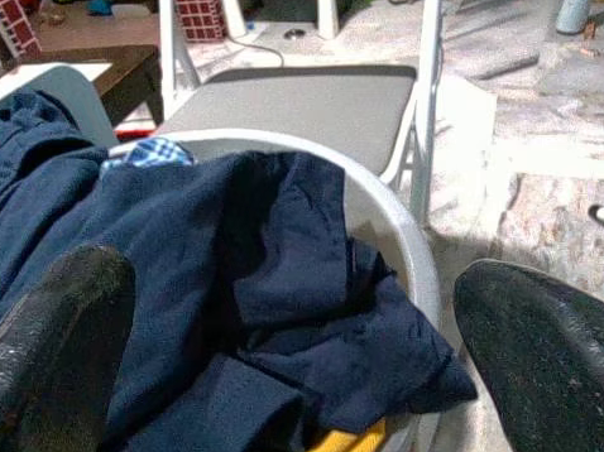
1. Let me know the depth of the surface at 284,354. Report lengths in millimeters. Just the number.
191
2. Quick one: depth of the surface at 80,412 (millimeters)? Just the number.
73
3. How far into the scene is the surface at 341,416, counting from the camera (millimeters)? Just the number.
178
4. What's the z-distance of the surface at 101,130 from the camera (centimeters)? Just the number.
46.7
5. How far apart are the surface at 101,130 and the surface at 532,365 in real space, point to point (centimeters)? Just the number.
46.0
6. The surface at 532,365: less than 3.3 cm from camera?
nope
